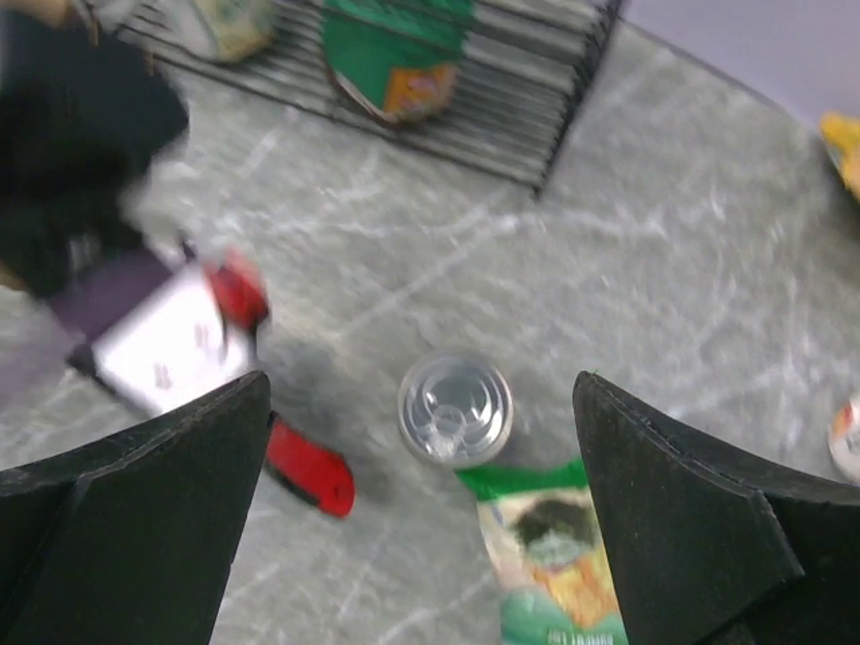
How far must I translate sideways so my jaws align with the green snack bag at pixel (x=393, y=53)?

left by 0.034 m

Teleop check — nudging the hand 0.052 m forward, would it still be short of the Chobani cup at pixel (x=454, y=403)? Return a boolean.

true

Estimate how far from the lens the green snack bag at pixel (x=393, y=53) is.

approximately 0.402 m

How far does the Chobani cup at pixel (x=454, y=403) sit to either side of the jaws?

right by 0.014 m

